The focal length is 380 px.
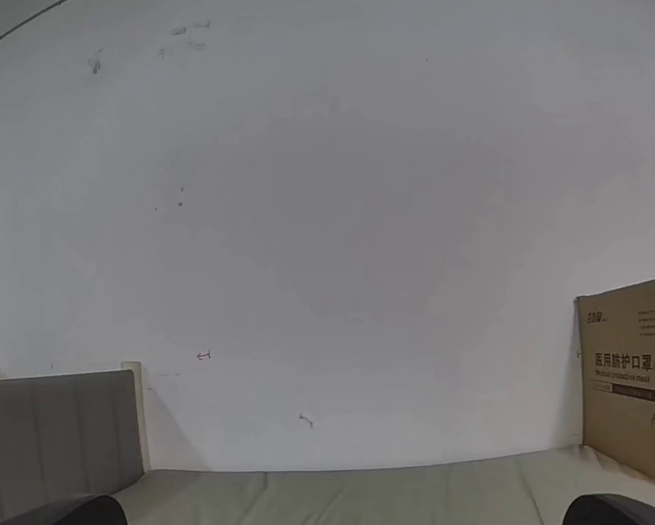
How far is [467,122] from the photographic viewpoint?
1.289m

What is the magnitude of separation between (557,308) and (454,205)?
490 mm

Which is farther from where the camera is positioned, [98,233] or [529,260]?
[98,233]

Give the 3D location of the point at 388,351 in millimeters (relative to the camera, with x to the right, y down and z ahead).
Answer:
(191, 275, 1155)

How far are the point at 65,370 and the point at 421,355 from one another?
1.364 meters

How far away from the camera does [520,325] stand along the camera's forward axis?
1.124 m

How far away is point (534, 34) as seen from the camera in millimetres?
1347

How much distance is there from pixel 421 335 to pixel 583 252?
2.140ft

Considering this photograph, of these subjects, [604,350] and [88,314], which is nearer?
[604,350]

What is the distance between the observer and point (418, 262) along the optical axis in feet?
3.952

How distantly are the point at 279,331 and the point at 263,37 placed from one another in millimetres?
1230

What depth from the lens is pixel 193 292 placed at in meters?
1.268

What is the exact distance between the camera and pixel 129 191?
1387 mm

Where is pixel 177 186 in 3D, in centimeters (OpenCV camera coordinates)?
(-55.7, -29.6, 136.3)

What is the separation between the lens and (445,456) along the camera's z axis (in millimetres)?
1058

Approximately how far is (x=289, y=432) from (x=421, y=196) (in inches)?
34.87

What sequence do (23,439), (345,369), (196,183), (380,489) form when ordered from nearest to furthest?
(23,439), (380,489), (345,369), (196,183)

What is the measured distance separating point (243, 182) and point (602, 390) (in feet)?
4.503

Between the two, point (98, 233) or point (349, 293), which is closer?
point (349, 293)

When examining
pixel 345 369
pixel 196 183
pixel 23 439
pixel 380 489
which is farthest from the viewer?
pixel 196 183

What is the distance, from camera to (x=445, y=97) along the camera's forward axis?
132.0 centimetres

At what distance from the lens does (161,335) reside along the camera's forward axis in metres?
1.249

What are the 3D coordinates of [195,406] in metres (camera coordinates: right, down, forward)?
(-0.450, 0.473, 1.183)
